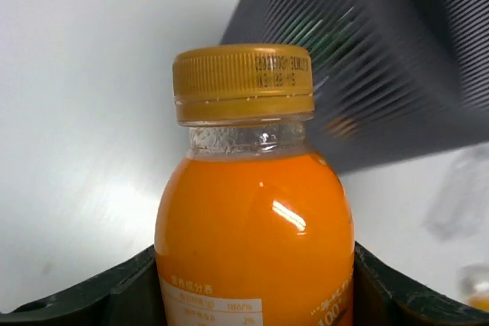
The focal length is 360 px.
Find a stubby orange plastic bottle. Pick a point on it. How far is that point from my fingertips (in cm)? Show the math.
Where the fingertips would meet: pixel (261, 244), depth ≈ 14.9 cm
Stubby orange plastic bottle: pixel (254, 243), depth ≈ 8.7 cm
Forward = object depth - fingertip depth = 8.7 - 14.9 = -6.2 cm
Right of the fingertips ≈ 0.1 cm
Down from the fingertips ≈ -0.7 cm
Straight-line distance = √(forward² + right² + down²) = √((-6.2)² + 0.1² + (-0.7)²) = 6.2 cm
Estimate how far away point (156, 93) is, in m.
0.416
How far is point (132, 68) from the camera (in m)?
0.407
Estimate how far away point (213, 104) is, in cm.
9.0
